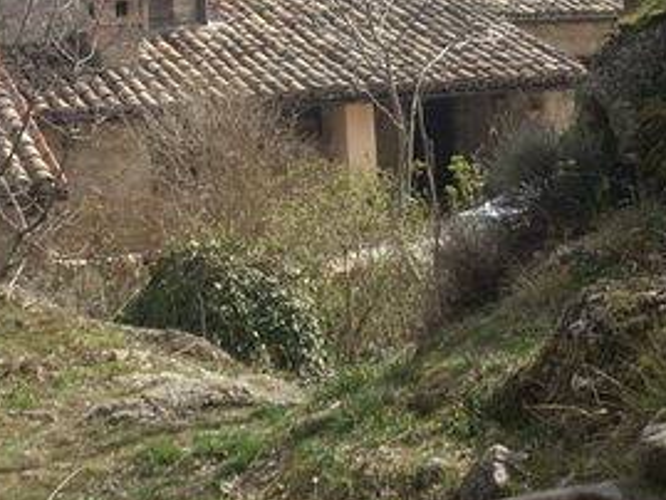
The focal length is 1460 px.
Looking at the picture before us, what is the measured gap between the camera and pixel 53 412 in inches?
364

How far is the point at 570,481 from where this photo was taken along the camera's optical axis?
517cm

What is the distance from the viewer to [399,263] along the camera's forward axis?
471 inches

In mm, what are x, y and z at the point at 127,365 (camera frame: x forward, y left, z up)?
(10349, 1430, -796)

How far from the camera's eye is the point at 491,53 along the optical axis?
2250cm

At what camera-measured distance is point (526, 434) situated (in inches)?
239

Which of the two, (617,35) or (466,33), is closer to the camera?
(617,35)

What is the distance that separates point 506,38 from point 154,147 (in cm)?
772

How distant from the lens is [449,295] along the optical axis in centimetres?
894

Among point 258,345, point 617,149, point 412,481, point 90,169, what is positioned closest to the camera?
point 412,481

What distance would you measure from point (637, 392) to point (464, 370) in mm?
1668

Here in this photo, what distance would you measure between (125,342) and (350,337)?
80.7 inches

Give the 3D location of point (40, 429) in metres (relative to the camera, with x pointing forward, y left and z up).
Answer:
(8.93, 1.74, -1.06)

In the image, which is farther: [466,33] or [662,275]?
[466,33]

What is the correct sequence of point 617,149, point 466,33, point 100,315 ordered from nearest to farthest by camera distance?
point 617,149, point 100,315, point 466,33

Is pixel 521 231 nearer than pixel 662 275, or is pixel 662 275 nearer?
pixel 662 275

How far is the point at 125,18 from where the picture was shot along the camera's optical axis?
22.3 m

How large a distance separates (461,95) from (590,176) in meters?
13.3

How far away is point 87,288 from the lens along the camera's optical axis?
14.9m

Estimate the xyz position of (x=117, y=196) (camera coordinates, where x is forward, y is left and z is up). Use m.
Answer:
(17.80, 2.61, 0.65)

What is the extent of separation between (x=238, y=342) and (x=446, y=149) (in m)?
12.0

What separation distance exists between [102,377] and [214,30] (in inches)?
515

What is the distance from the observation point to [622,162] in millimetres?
8556
